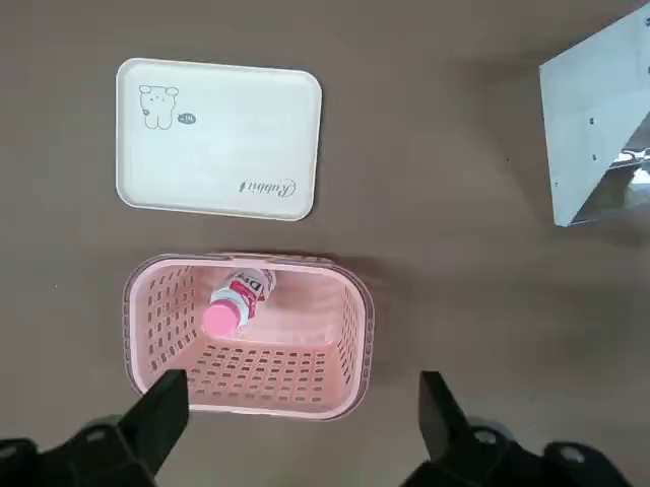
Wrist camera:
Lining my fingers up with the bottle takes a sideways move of 0.097 metres to the left.
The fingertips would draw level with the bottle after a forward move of 0.333 metres.
